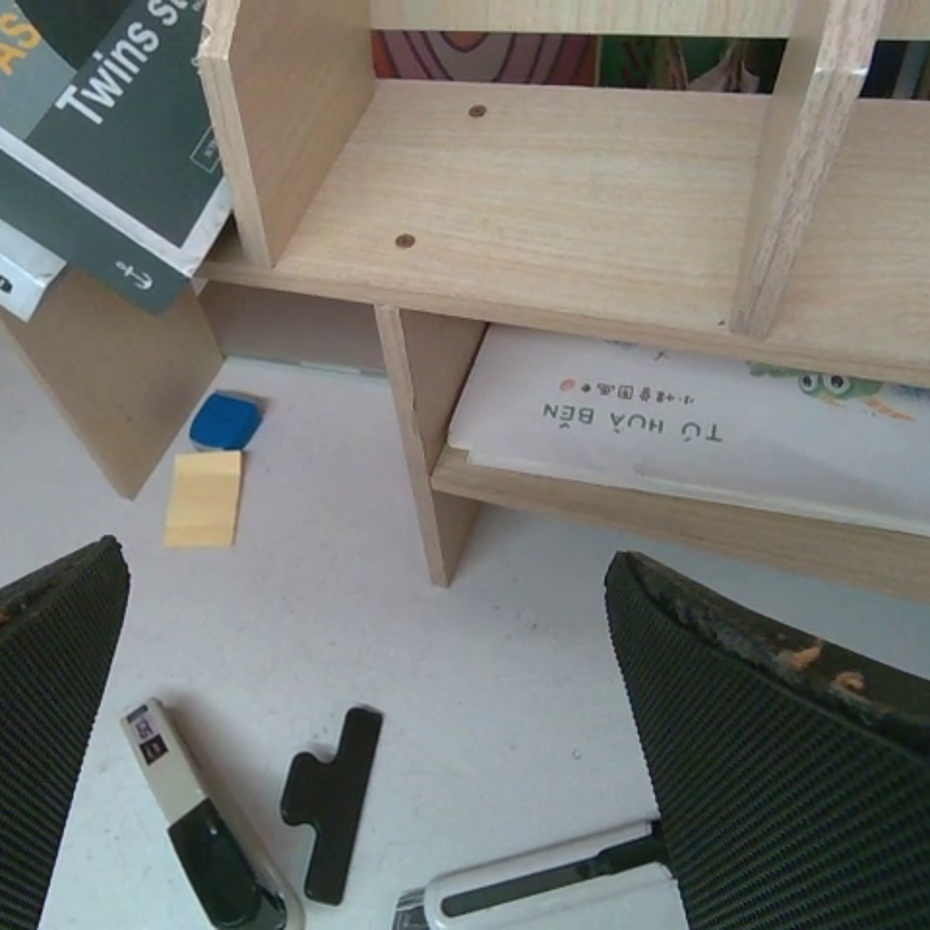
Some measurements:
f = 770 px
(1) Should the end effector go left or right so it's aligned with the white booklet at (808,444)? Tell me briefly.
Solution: Right, as far as I can tell.
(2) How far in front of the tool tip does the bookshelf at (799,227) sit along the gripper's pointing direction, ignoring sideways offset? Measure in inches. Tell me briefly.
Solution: Close to 4.3 inches.
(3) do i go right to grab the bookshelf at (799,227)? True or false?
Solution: true
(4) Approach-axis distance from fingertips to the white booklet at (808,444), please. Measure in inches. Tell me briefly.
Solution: 6.0 inches more.
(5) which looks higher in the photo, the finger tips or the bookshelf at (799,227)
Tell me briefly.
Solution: The bookshelf at (799,227) is higher in the photo.
